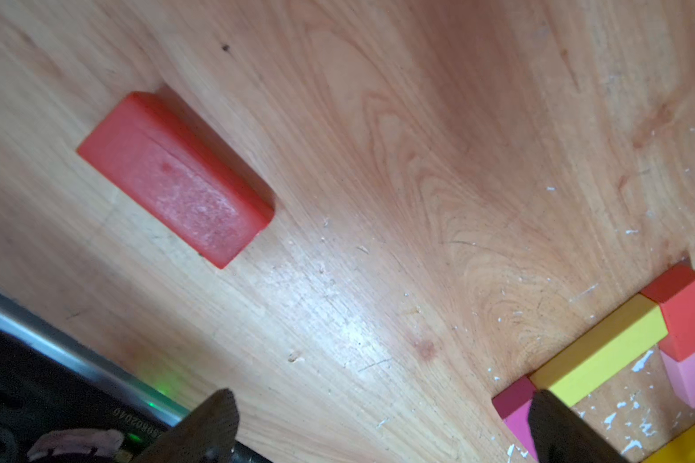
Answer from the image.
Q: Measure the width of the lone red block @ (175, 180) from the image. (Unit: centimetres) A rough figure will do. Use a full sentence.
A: The lone red block @ (175, 180) is roughly 3cm across.
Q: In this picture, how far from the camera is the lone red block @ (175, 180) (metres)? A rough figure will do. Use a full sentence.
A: The lone red block @ (175, 180) has a depth from the camera of 0.11m.
